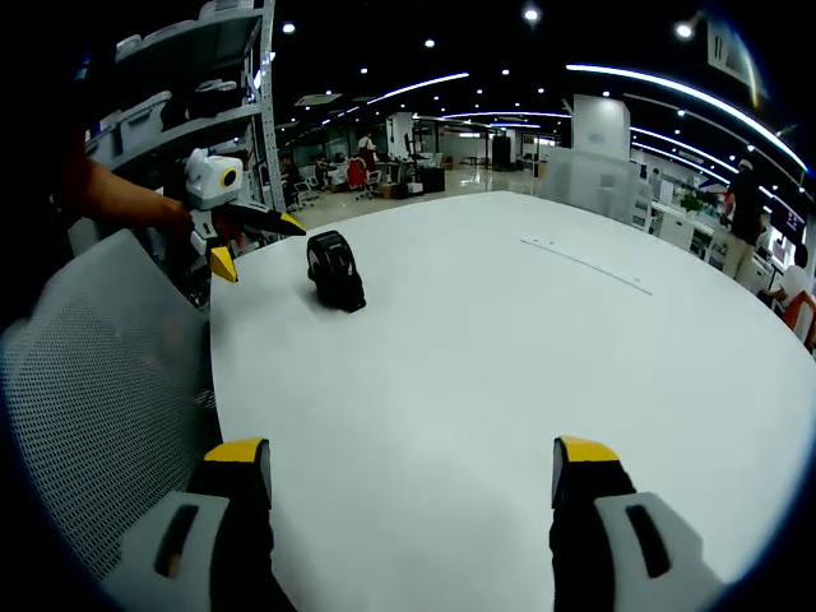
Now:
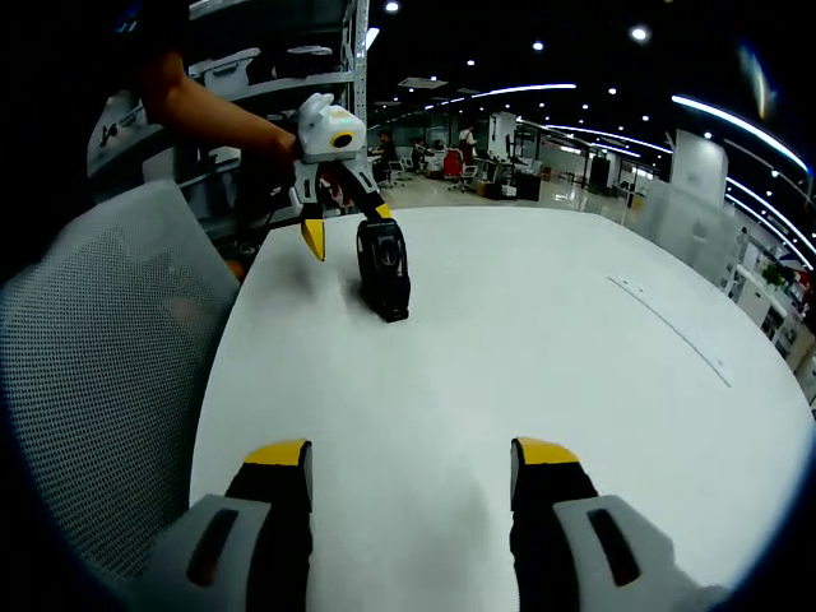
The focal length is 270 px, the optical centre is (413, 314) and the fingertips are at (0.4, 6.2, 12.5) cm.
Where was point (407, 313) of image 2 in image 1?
[364, 302]
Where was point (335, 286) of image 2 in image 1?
[294, 296]
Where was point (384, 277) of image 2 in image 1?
[339, 278]
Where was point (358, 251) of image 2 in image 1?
[311, 263]
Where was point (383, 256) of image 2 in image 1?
[337, 261]
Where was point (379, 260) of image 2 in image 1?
[334, 265]
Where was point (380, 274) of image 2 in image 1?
[336, 276]
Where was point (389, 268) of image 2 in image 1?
[343, 269]
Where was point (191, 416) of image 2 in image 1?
[201, 429]
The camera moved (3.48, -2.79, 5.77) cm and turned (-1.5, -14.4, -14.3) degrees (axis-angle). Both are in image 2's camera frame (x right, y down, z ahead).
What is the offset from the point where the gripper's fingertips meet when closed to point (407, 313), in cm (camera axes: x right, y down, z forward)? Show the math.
Same point in image 1: (364, 302)
Lens distortion: small
Corrected for the turn = (364, 302) rotated by (1.5, 14.4, 14.3) degrees = (437, 292)
Parallax in x = 437 - 407 = 30 px
Pixels from centre = 437 - 413 = 24 px
Depth = (focal length × move right - pixels from centre × move ahead) / parallax = (270 × 3.48 - 24 × 5.77) / 30 = (939.6 - 138.48) / 30 = 801.12 / 30 = 26.7 cm
Right of the camera = (x - centre x) × depth / focal length = (407 - 413) × 26.7 / 270 = -0.6 cm
Down from the camera = (y - centre y) × depth / focal length = (313 - 314) × 26.7 / 270 = -0.1 cm
Offset = (right, down, depth) - fingertips = (-0.6, -0.1, 26.7) - (0.4, 6.2, 12.5) = (-1.0, -6.3, 14.2) cm
If I closed now, would that point be between the fingertips? no
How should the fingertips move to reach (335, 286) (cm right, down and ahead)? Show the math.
Same point in image 1: (294, 296)
Lens distortion: too large to triangulate
Estimated depth ≈ 33.1 cm
Right of the camera ≈ -9.8 cm
Down from the camera ≈ -3.6 cm
Offset = (right, down, depth) - fingertips = (-9.8, -3.6, 33.1) - (0.4, 6.2, 12.5) = (-10.2, -9.8, 20.6) cm
If I closed now, would that point be between the fingertips? no
